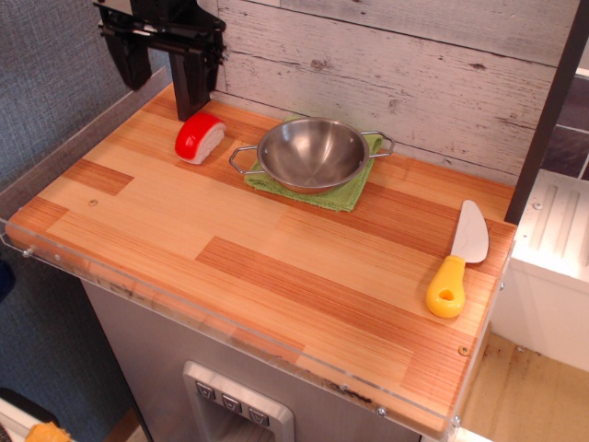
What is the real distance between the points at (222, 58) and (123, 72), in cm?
8.5
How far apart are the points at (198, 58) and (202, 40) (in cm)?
1.3
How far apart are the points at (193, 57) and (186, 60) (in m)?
0.007
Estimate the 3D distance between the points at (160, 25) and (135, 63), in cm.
5.7
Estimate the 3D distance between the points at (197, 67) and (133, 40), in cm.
5.8
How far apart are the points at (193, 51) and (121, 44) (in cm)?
6.0
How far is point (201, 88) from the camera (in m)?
0.41
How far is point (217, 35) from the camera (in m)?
0.39
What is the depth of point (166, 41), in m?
0.40
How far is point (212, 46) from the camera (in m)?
0.40
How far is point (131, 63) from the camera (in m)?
0.43
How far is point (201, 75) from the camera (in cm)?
40.1
